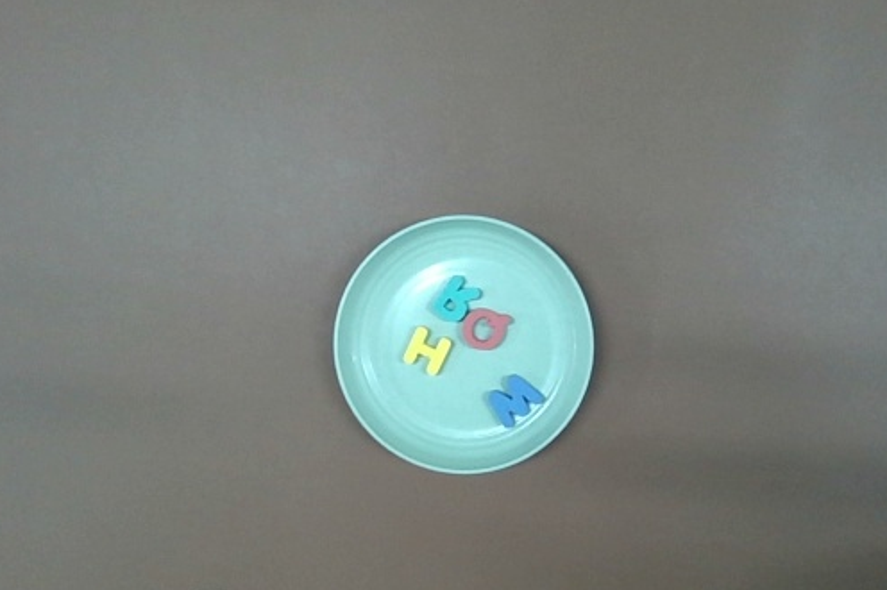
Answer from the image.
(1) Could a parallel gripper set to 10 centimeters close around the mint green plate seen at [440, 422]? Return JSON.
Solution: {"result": false}
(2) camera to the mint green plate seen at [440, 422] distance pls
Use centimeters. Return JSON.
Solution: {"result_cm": 56.0}
